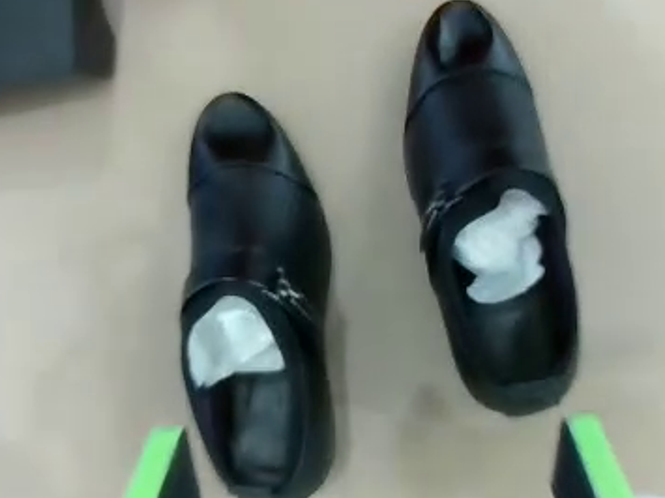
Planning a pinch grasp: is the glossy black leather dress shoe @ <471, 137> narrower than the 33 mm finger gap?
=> no
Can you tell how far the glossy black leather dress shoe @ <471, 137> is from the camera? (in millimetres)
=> 383 mm
